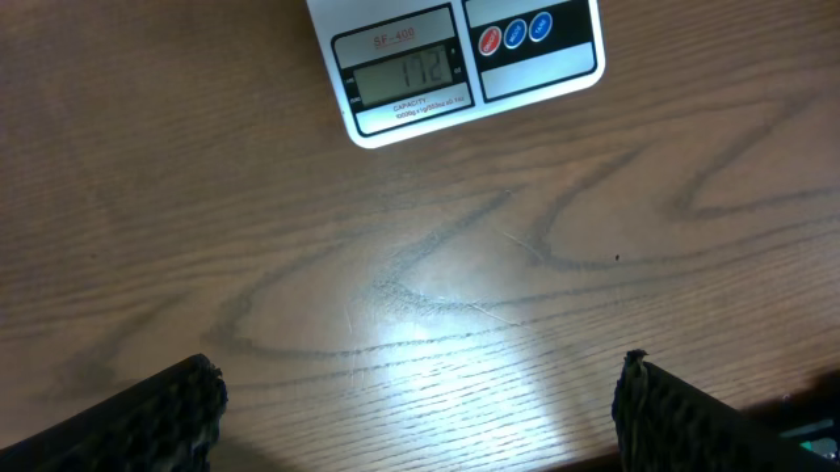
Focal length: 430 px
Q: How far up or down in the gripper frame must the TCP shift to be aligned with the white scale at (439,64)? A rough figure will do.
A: Roughly 5 cm up.
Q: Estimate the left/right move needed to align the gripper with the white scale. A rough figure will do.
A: Approximately 1 cm to the right.
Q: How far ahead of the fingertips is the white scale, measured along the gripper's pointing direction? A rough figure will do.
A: Around 18 cm to go.
